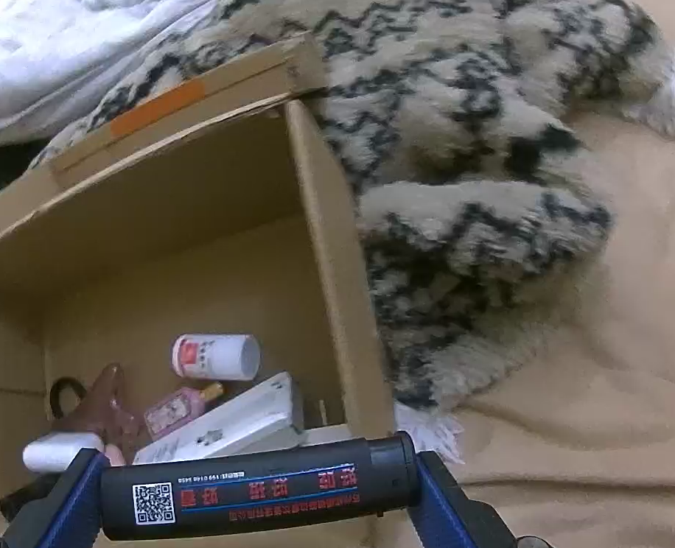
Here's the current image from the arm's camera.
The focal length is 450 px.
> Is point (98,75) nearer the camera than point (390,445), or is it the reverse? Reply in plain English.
Of the two, point (98,75) and point (390,445), the one nearest the camera is point (390,445).
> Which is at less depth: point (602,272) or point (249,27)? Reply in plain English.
Depth-wise, of point (602,272) and point (249,27), the nearer is point (602,272).
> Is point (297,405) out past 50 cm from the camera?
no
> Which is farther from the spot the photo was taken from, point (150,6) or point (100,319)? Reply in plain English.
Of point (150,6) and point (100,319), the one sitting further away is point (150,6).
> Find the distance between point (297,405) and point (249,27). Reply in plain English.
Taking depth into account, point (297,405) and point (249,27) are 34.2 cm apart.
